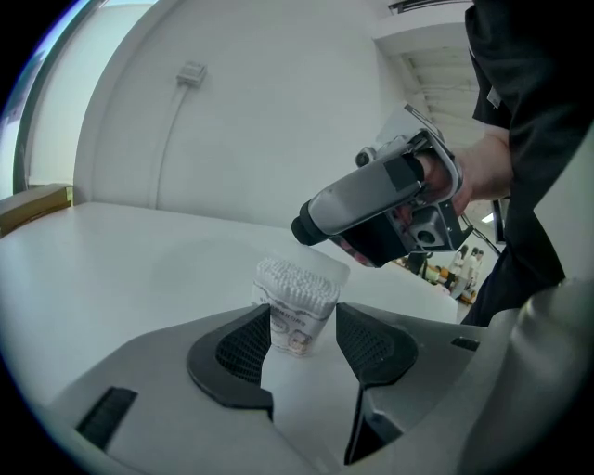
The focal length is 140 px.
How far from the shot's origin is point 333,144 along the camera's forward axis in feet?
2.137

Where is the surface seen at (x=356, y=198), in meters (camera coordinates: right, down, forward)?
(0.032, -0.021, 0.071)

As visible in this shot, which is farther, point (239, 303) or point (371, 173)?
point (239, 303)

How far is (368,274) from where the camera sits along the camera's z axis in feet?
1.279

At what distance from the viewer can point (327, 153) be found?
653mm

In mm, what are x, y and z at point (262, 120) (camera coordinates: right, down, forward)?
(-144, -465, 449)

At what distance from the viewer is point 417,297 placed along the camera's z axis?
322 millimetres

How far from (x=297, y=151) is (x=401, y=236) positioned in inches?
23.90

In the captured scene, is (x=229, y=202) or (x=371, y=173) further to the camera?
(x=229, y=202)

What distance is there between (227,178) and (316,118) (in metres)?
0.502

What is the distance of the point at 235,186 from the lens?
0.500 m

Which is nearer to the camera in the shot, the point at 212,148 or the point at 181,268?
the point at 181,268

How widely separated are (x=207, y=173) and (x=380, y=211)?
0.567 m

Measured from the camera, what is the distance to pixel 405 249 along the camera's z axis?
12.3 centimetres

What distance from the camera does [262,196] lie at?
0.569 metres

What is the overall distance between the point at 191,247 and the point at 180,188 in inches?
12.15

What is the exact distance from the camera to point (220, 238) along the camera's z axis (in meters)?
0.342

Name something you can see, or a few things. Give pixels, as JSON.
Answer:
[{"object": "cotton swab container", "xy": [298, 301]}]
